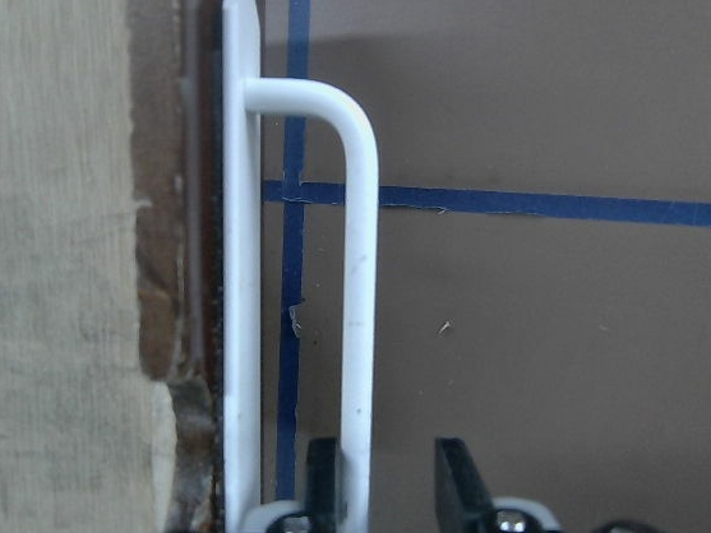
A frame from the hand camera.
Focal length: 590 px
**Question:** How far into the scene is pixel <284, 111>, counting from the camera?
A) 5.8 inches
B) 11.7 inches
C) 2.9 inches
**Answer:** A)

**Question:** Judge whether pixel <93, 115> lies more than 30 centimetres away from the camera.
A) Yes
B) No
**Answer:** B)

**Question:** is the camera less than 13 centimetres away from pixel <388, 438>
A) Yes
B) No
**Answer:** B)

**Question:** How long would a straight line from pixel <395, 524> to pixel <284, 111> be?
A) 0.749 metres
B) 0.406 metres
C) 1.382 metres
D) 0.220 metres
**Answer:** D)

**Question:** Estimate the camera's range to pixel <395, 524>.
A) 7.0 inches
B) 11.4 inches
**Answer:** B)

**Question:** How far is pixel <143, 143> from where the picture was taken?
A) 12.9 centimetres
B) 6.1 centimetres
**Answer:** A)

